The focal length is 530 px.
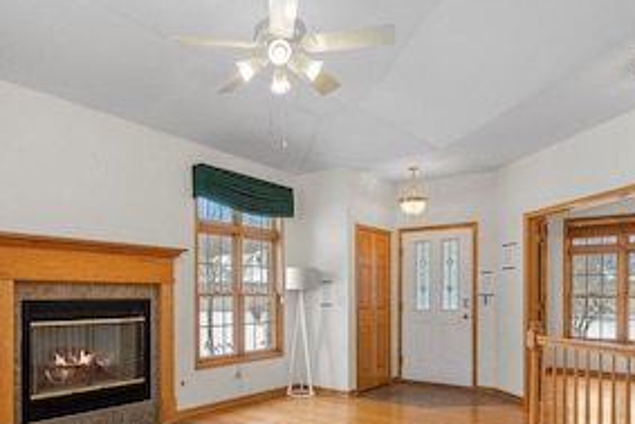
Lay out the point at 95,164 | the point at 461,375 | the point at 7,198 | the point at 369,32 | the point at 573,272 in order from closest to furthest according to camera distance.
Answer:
1. the point at 369,32
2. the point at 7,198
3. the point at 95,164
4. the point at 461,375
5. the point at 573,272

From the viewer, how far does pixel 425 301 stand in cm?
723

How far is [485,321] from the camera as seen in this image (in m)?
6.68

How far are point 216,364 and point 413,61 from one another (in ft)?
11.1

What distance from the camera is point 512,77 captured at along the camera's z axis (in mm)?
4237

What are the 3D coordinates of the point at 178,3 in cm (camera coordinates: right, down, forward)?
(-85, -118, 322)

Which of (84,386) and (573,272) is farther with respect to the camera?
(573,272)

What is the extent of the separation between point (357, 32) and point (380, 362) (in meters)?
4.91

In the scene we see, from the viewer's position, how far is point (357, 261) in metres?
6.59

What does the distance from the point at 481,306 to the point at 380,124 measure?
9.47 ft

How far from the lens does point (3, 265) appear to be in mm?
3511

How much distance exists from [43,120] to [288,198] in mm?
3097

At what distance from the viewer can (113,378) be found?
14.2 feet

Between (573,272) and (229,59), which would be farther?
(573,272)

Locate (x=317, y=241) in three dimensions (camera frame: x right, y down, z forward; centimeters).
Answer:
(-6, 42, 665)

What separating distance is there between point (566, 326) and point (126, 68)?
26.5 ft

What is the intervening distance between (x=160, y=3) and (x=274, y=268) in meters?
3.75

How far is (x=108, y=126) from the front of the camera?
14.8 ft

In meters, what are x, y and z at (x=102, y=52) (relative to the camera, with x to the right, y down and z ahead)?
(-1.51, -1.06, 3.66)

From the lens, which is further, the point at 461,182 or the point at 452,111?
the point at 461,182

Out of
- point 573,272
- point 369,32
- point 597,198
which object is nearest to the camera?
point 369,32

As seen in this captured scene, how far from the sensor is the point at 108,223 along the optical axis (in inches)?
173

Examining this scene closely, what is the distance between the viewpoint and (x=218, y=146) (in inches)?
220
